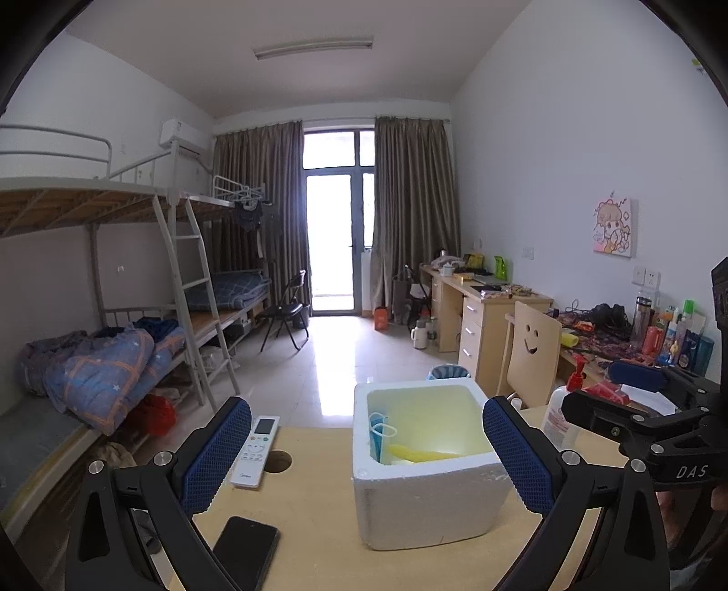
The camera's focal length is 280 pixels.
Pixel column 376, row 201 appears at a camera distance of 3.35 metres.
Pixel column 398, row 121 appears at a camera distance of 3.03 metres.
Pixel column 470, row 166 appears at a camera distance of 2.76 metres.
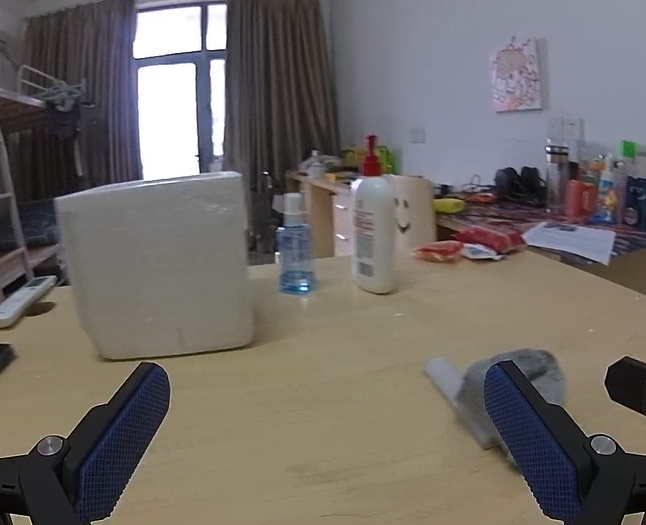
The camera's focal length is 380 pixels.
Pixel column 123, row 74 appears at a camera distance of 3.00 metres.
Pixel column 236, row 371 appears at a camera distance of 0.32 metres.
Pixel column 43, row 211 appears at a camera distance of 2.67 metres.
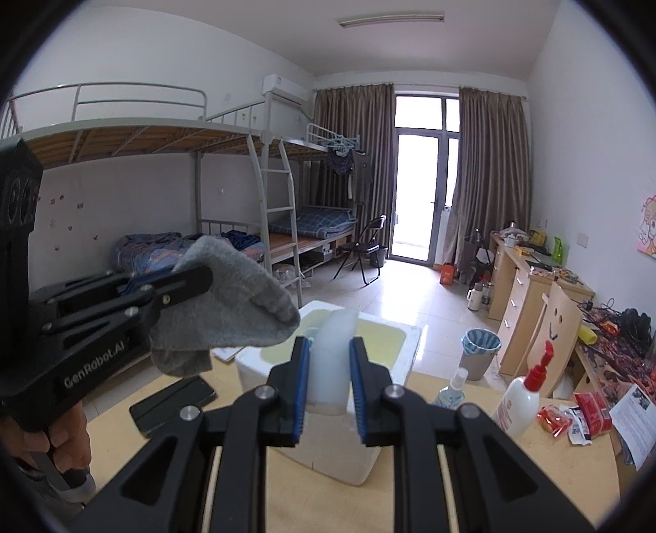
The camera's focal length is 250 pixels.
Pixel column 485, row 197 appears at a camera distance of 2.73 metres.
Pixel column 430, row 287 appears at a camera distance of 2.81 metres.
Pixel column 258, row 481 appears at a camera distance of 0.05 metres.
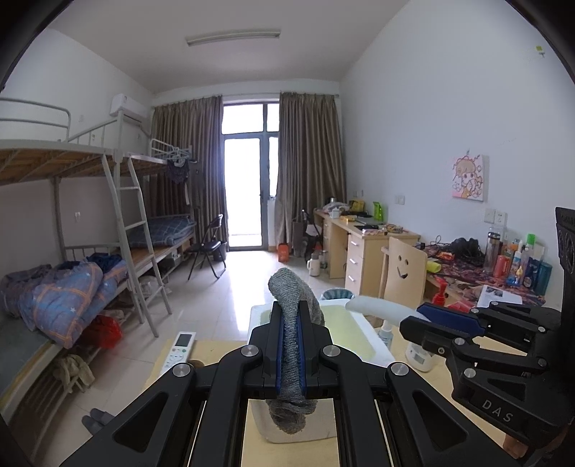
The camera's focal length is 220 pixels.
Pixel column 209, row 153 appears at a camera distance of 3.17 metres.
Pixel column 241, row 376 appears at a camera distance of 0.07 metres.
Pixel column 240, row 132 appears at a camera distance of 3.29 metres.
